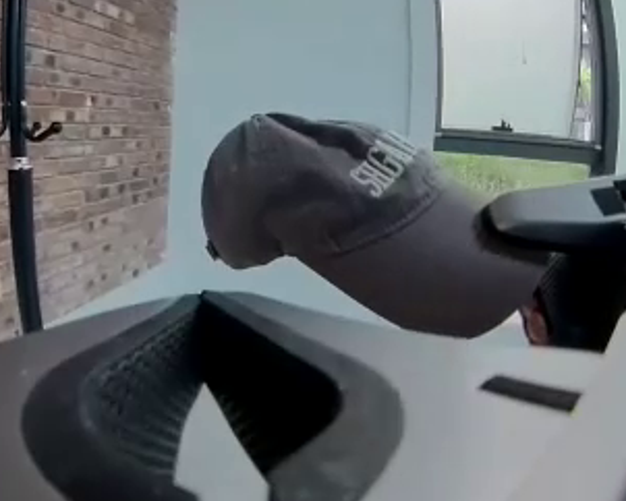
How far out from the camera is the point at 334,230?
207mm

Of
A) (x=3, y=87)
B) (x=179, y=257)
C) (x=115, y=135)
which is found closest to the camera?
(x=3, y=87)

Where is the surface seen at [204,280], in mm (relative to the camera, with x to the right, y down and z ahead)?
(-551, 177, 1625)

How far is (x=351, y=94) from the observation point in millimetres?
1190

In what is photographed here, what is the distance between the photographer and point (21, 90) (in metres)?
0.366

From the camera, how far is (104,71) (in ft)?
2.712

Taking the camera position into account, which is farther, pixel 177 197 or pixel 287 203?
pixel 177 197

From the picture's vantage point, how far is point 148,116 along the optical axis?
3.789 ft

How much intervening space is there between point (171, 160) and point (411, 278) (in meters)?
1.501

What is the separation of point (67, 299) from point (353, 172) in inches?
48.35

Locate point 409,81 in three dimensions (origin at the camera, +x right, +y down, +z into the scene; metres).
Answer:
(0.414, -0.622, 1.147)

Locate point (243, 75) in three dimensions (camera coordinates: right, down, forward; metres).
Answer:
(-0.274, -0.762, 1.212)

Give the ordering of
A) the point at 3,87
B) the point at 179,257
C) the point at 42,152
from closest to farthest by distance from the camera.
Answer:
the point at 3,87
the point at 42,152
the point at 179,257

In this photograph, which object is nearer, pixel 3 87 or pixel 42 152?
pixel 3 87

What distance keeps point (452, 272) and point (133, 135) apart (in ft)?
4.283

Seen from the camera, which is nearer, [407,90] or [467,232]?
[467,232]

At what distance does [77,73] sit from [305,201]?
1051 millimetres

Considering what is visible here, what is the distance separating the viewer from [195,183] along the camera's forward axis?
144.2 cm

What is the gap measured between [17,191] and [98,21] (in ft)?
2.517

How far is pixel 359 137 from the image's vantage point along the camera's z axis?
20.6 cm

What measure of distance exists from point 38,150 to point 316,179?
97.5 cm

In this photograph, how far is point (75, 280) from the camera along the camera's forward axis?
3.263 ft

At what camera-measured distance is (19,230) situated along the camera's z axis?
18.76 inches
